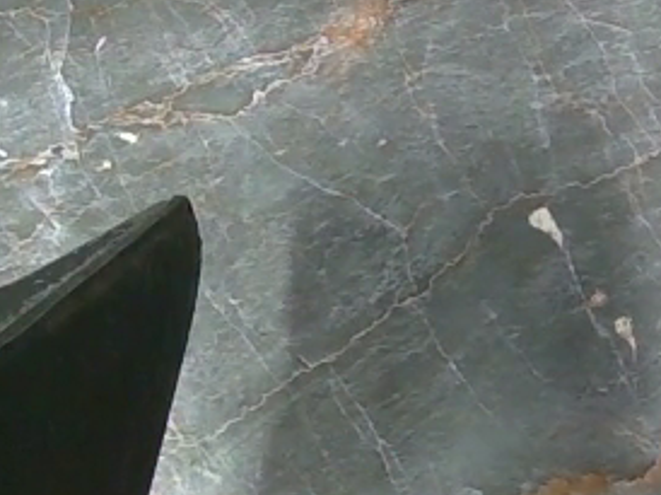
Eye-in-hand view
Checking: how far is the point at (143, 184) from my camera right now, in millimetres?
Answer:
195 millimetres.
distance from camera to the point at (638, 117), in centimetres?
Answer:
17.7 centimetres, roughly.
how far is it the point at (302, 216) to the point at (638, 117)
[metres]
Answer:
I get 0.068 metres.
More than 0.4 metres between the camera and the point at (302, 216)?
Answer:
no
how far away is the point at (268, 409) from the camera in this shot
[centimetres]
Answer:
18.2 centimetres or so.
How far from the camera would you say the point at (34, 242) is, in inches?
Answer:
The camera is 7.8 inches from the point at (34, 242).
